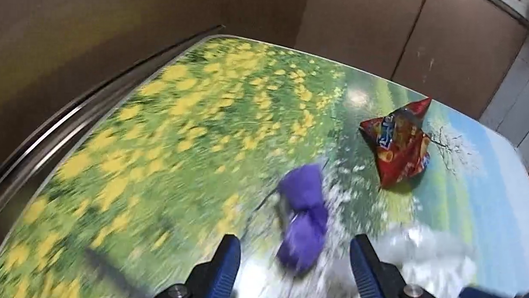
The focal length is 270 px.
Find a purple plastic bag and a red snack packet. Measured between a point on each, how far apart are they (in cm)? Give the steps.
Purple plastic bag: pixel (300, 248), depth ≈ 14.9 cm
Red snack packet: pixel (396, 137), depth ≈ 22.9 cm
Gap in the image plane ≈ 11.6 cm
Depth gap = 22.9 - 14.9 = 8.0 cm
Distance = √(gap in the image plane² + depth gap²) = √(11.6² + 8.0²) = 14.1 cm
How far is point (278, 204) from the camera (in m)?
0.20
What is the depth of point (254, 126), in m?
0.25
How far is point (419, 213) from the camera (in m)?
0.22
